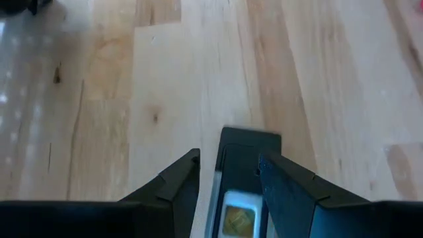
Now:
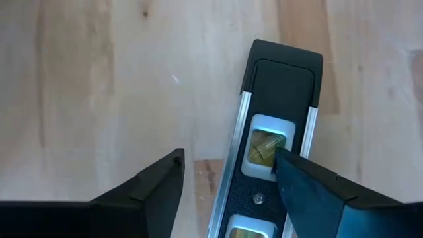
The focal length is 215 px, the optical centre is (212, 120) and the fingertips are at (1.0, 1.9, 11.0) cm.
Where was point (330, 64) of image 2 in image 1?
[313, 158]
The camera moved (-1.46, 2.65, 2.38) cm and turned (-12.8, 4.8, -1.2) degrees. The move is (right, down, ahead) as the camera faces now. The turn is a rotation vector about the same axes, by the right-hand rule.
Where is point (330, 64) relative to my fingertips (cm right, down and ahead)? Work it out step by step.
In image 1: (313, 158)
Lens distortion: small
Corrected for the turn = (313, 158) rotated by (12.8, -4.8, 1.2) degrees = (290, 111)
Shift in y = 111 - 64 = 47 px
Pixels from centre = 111 - 120 = -9 px
Depth = (focal length * move down - pixels from centre * move ahead) / shift = (215 * 2.65 - (-9) * 2.38) / 47 = (569.75 - (-21.42)) / 47 = 591.17 / 47 = 12.6 cm
Right of the camera = (x - centre x) * depth / focal length = (330 - 212) * 12.6 / 215 = 6.9 cm
Down from the camera = (y - centre y) * depth / focal length = (64 - 120) * 12.6 / 215 = -3.3 cm
From the fingertips = (right, down, depth) - fingertips = (6.9, -3.3, 12.6) - (1.0, 1.9, 11.0) = (5.9, -5.2, 1.6) cm
Would closing now pinch that exact spot? no
